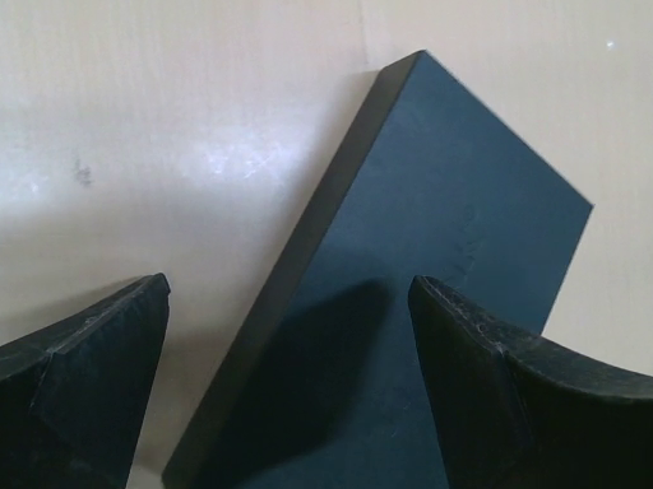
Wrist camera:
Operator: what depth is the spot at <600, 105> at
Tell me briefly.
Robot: Its depth is about 9.4 inches.
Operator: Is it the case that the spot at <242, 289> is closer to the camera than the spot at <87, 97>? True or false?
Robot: false
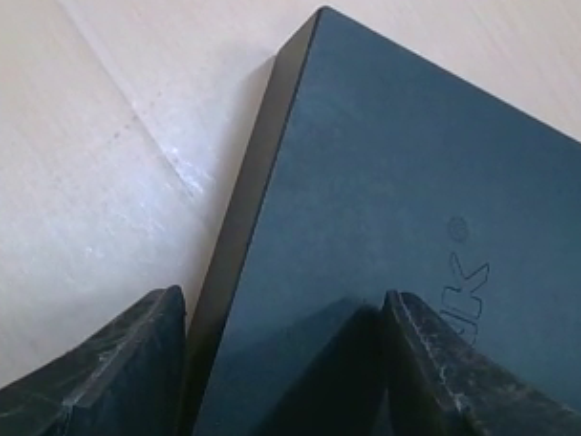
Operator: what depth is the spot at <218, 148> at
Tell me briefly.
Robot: Its depth is about 6.7 inches.
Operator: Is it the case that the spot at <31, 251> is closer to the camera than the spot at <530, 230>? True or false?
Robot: true
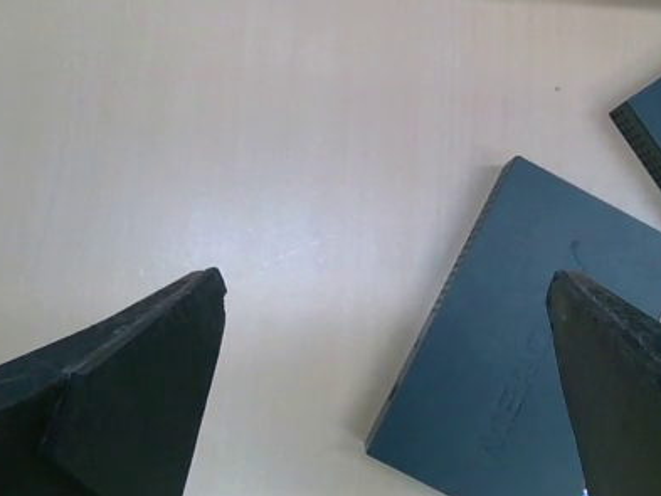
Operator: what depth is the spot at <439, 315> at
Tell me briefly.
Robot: Its depth is about 12.1 inches.
